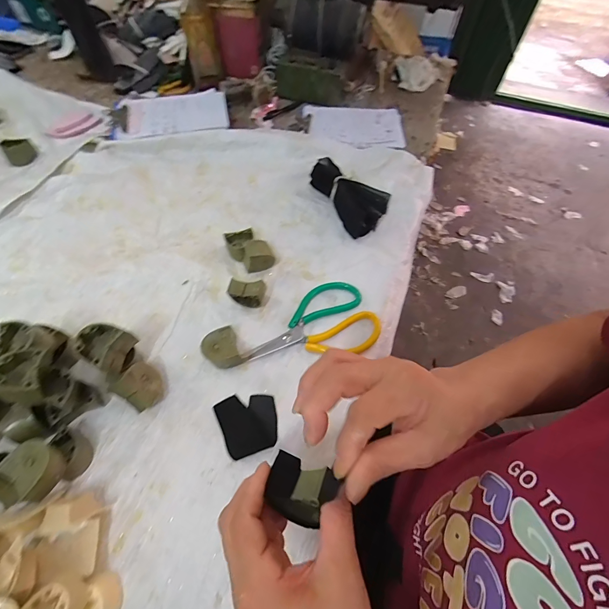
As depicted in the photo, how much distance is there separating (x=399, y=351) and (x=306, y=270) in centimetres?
77.0

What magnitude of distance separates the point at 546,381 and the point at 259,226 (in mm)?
418

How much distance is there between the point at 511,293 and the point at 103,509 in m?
1.468

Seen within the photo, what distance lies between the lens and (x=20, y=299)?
42.6cm

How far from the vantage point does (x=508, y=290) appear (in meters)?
1.315

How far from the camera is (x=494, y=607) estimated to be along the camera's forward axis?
0.574 ft

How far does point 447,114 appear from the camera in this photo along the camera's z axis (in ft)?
6.227

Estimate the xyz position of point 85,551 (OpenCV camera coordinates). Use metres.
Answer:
(-0.199, 0.225, 0.291)

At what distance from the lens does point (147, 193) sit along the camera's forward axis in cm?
54.1

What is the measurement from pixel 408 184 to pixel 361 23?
0.334 meters

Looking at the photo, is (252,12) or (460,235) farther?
(460,235)

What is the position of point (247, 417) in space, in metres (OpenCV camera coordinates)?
(-0.066, 0.130, 0.366)

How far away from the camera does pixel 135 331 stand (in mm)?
423

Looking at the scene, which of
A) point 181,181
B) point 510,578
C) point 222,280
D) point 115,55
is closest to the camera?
point 510,578

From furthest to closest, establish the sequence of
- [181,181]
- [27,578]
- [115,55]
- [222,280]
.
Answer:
[115,55] → [181,181] → [222,280] → [27,578]

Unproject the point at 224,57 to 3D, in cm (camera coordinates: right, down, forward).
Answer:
(-18.3, -56.1, 72.6)

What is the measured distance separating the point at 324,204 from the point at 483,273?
1.085 m

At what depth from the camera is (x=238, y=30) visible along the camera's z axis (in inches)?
27.12

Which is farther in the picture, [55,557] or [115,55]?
[115,55]

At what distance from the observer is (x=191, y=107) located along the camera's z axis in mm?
646

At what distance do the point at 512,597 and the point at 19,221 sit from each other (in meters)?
0.695

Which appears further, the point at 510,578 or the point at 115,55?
the point at 115,55

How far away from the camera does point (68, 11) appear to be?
0.676m
